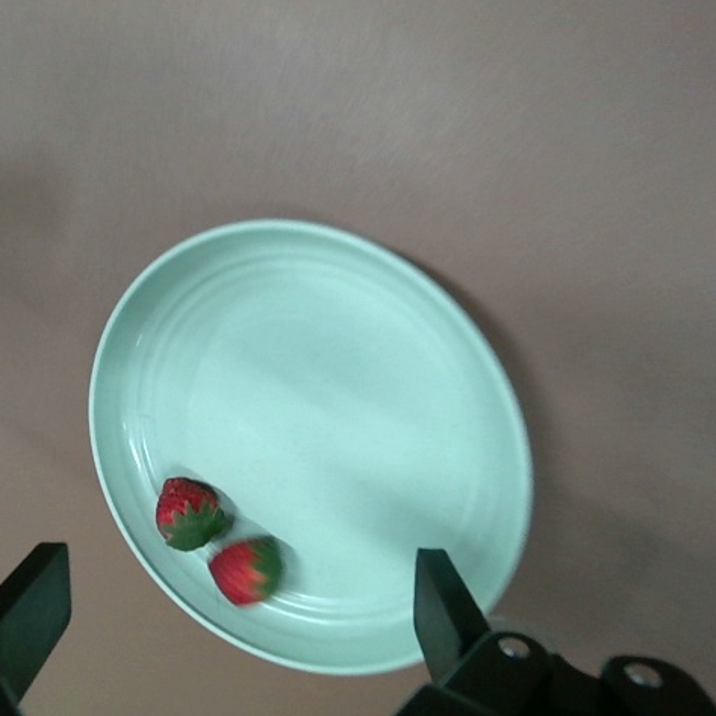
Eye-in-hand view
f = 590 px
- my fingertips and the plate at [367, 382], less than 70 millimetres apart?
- no
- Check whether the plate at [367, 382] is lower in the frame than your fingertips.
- no
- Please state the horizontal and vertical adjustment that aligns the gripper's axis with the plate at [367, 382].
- 46 millimetres to the right, 46 millimetres up
